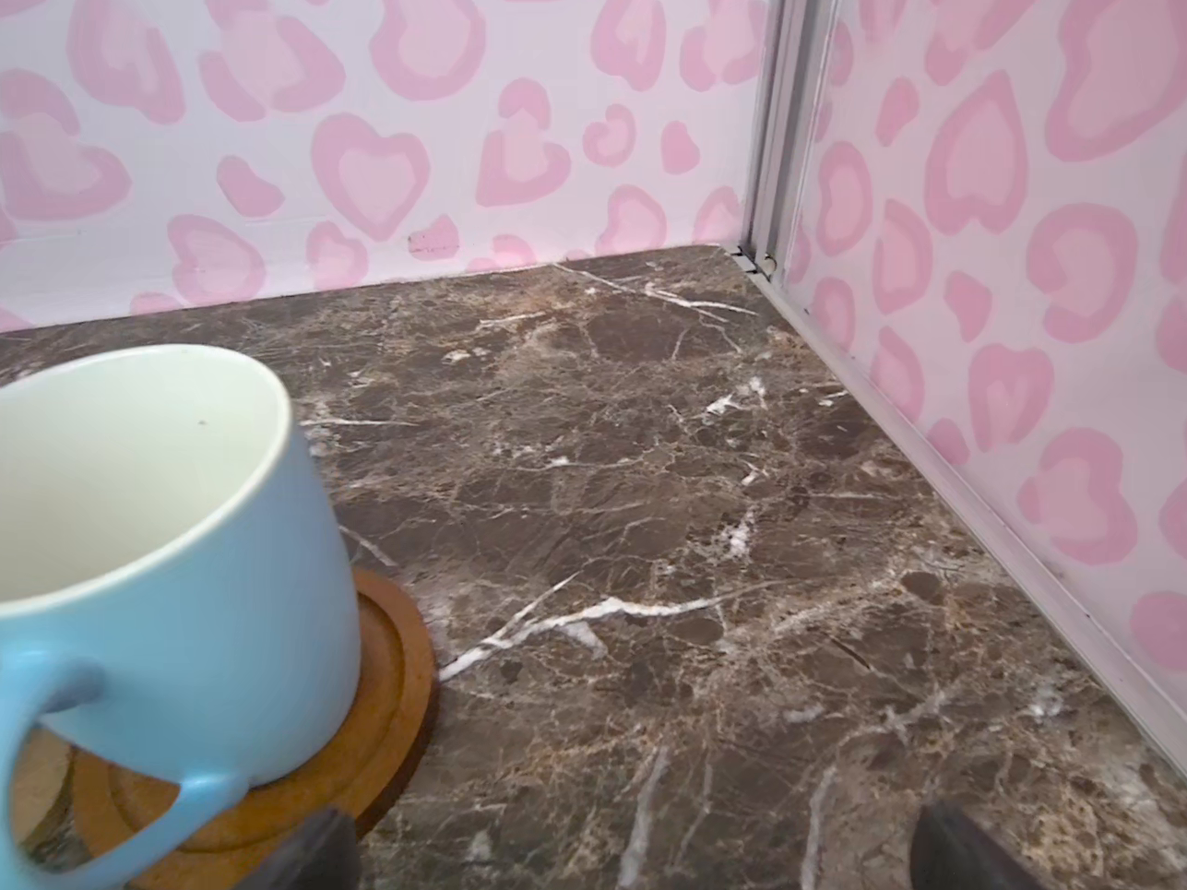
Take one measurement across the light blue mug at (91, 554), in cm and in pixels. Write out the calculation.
True size ≈ 11.7 cm
Opposite edges: (45, 371), (167, 852)
Apparent size = sqrt((167 - 45)^2 + (852 - 371)^2) = 496 px
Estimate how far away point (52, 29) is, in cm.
33.7
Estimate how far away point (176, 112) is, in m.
0.373
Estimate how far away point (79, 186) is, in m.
0.381
